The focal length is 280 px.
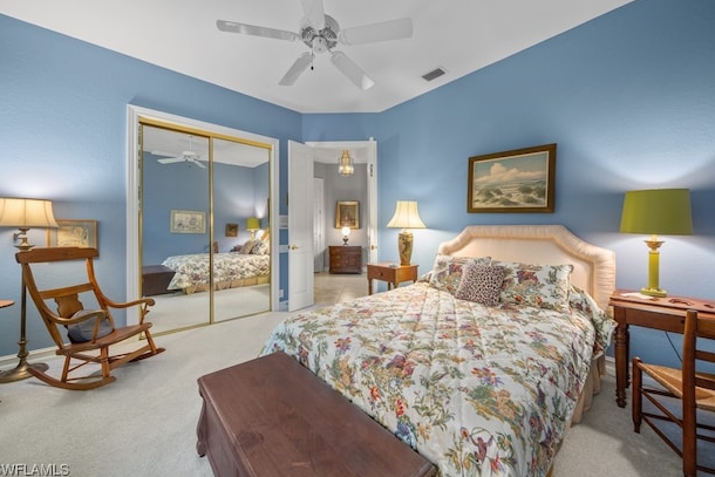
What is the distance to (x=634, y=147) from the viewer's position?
88.5 inches

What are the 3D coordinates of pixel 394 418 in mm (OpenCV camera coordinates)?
(158, 756, 1203)

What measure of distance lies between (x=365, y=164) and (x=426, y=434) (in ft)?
23.3

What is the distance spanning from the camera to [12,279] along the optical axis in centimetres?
259

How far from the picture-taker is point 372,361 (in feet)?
4.63

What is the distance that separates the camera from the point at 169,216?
342cm

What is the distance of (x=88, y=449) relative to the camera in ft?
5.53

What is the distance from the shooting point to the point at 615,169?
2348mm

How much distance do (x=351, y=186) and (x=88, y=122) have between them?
5.45 m

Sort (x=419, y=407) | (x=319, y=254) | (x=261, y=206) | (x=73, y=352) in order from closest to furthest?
(x=419, y=407), (x=73, y=352), (x=261, y=206), (x=319, y=254)

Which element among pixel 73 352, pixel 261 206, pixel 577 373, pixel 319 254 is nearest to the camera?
pixel 577 373

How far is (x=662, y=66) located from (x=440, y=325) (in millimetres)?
2616

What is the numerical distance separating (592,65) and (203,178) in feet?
14.0

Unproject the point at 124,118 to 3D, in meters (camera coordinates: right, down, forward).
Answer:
(-2.43, -1.26, 3.02)

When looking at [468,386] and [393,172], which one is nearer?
[468,386]

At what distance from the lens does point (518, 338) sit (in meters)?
1.64

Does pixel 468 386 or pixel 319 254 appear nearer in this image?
pixel 468 386

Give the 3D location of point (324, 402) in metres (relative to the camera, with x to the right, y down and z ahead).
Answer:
(-0.16, 0.78, 1.37)

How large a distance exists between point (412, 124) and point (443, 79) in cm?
70

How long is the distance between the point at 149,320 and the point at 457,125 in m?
4.36

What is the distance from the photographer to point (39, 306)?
85.1 inches

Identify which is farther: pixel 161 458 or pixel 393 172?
pixel 393 172

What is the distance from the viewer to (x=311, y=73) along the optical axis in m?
3.26
